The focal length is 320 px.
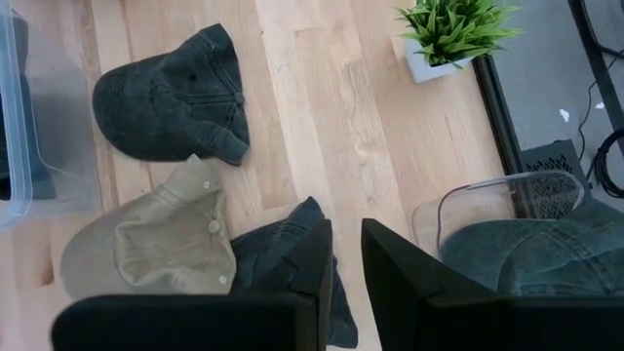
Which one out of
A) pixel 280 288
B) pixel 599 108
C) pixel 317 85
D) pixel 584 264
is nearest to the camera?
pixel 280 288

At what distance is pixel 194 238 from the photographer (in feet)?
1.265

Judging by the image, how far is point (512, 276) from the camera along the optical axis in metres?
0.331

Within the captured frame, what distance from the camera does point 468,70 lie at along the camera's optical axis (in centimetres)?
47.5

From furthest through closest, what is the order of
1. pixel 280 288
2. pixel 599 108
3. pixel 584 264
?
pixel 599 108 → pixel 584 264 → pixel 280 288

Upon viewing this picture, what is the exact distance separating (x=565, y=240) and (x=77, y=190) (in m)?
0.571

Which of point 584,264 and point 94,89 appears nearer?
point 584,264

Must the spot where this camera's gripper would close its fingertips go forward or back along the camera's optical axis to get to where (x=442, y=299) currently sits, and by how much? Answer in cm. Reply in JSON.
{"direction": "back", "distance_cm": 5.4}

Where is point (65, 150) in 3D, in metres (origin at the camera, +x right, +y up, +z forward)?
(-0.339, 0.036, 0.428)

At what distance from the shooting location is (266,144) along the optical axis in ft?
1.464

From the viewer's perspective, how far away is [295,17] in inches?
18.74

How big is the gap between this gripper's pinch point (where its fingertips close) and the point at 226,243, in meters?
0.309

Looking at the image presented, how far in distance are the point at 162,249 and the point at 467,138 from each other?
43.6 centimetres

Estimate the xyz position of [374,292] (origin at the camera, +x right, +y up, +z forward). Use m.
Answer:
(0.017, -0.032, 0.087)

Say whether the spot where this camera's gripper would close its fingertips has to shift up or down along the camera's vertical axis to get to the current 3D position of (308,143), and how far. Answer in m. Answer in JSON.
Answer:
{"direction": "up", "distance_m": 0.066}

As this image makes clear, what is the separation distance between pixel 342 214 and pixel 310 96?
0.178m

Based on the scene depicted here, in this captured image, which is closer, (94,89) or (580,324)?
(580,324)

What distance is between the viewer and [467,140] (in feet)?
1.505

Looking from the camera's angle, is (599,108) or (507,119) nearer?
(507,119)

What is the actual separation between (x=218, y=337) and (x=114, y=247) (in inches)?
15.21

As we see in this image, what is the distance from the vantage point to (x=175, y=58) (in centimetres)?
40.0

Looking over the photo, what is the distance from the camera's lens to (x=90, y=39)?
453mm

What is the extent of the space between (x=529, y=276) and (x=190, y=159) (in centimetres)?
39.7

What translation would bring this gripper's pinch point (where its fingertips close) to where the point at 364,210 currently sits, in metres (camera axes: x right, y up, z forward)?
(0.060, -0.027, 0.328)

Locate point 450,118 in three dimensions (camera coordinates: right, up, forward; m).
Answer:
(0.203, 0.087, 0.463)

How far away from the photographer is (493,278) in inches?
13.49

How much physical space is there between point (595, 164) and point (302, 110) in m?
1.445
